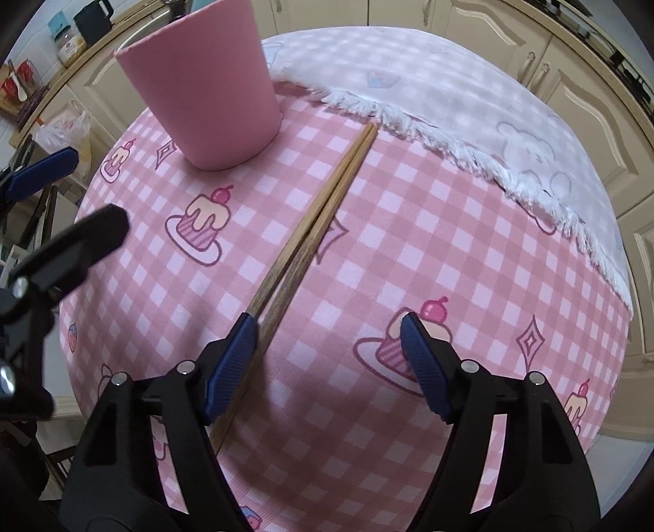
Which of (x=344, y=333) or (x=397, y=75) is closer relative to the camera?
(x=344, y=333)

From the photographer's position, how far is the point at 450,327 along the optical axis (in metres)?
0.12

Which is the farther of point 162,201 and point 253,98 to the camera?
point 162,201

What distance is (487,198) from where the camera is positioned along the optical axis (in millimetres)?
139

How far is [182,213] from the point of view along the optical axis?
15.0cm

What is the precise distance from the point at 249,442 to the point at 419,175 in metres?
0.19

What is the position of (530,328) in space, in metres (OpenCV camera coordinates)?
(0.123, 0.047, 0.112)

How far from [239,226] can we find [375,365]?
0.11 metres

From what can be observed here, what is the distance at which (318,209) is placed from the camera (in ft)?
0.46

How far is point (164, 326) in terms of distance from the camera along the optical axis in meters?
0.13

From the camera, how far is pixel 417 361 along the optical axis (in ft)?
0.31

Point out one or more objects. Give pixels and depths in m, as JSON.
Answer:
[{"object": "white fringe", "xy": [471, 157], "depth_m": 0.144}]

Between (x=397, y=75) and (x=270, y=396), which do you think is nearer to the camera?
(x=270, y=396)

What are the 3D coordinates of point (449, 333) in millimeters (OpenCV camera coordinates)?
(63, 43, 117)

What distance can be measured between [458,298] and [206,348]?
12.4cm

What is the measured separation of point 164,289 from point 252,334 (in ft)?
0.24

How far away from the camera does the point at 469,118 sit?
0.517ft

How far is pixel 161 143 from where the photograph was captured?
17.5 cm
